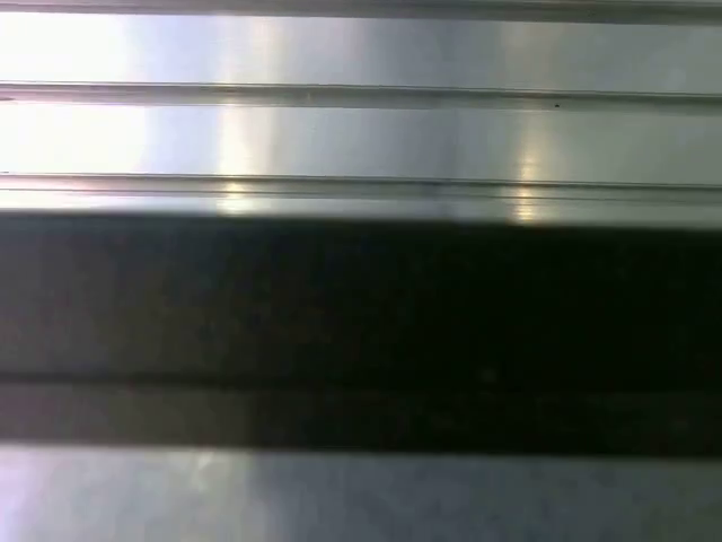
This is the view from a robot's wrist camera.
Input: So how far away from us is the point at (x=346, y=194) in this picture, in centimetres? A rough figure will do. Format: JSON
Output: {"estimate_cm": 20}
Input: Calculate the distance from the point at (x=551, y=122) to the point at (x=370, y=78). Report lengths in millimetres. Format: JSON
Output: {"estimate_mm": 83}
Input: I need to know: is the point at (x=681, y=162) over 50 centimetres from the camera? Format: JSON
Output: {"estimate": false}
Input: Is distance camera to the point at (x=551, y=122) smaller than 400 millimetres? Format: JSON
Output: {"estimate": true}
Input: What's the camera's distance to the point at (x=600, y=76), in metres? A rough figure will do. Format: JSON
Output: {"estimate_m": 0.19}
